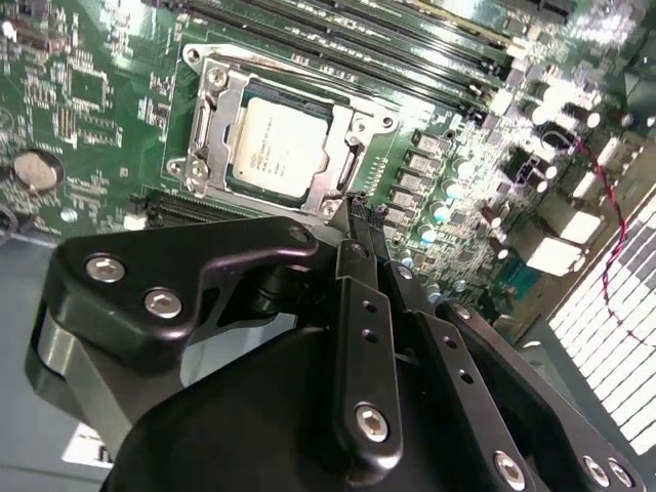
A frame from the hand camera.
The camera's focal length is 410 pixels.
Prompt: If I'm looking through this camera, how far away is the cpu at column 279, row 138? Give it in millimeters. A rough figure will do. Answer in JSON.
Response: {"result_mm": 193}

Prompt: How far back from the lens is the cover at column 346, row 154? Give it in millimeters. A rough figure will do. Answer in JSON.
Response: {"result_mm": 199}

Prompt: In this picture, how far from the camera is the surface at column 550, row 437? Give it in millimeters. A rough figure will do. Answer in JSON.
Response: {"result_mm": 88}

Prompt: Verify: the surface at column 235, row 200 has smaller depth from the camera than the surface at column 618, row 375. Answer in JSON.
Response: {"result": false}

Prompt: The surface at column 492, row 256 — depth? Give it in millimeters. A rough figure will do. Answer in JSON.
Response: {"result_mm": 239}

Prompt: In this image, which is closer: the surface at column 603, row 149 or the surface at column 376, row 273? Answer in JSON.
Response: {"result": "surface at column 376, row 273"}

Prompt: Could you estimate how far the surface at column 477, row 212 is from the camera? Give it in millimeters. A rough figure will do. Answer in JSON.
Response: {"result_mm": 224}

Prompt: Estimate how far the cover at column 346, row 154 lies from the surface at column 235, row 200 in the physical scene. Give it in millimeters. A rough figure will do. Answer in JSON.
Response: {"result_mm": 65}

